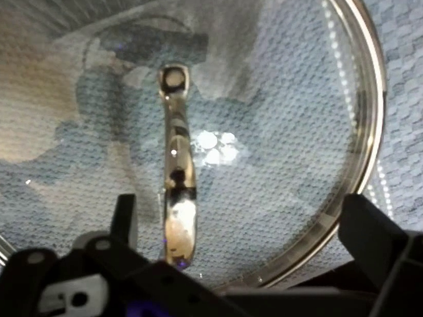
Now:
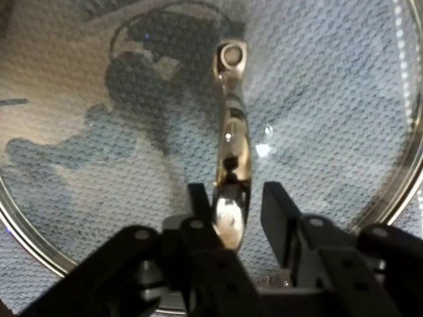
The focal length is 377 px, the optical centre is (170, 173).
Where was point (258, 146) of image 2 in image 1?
[216, 155]
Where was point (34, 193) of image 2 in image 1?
[7, 211]
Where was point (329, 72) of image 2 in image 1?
[274, 84]
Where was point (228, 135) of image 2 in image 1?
[173, 151]
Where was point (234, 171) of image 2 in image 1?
[184, 182]
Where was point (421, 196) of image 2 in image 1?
[372, 190]
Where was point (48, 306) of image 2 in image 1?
on the gripper
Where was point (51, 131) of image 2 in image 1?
[20, 152]
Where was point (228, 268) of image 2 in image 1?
on the gripper
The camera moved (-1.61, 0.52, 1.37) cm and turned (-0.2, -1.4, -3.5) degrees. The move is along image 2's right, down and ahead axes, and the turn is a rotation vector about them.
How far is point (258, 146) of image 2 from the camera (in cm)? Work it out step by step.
Same point in image 1: (216, 155)
Lens distortion: small
Corrected for the turn = (216, 155) rotated by (0.2, 1.4, 3.5) degrees = (226, 157)
Disparity in x = 226 - 258 = -32 px
Pixels from centre = 226 - 170 = 56 px
Depth = (focal length * move right - pixels from centre * move ahead) / disparity = (377 * (-1.61) - 56 * 1.37) / (-32) = (-606.97 - 76.72) / (-32) = -683.69 / (-32) = 21.4 cm
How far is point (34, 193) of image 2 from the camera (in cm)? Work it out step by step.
Same point in image 1: (7, 211)
Lens distortion: small
Corrected for the turn = (7, 211) rotated by (0.2, 1.4, 3.5) degrees = (16, 200)
Disparity in x = 16 - 34 = -18 px
Pixels from centre = 16 - 170 = -154 px
Depth = (focal length * move right - pixels from centre * move ahead) / disparity = (377 * (-1.61) - (-154) * 1.37) / (-18) = (-606.97 - (-210.98)) / (-18) = -395.99 / (-18) = 22.0 cm
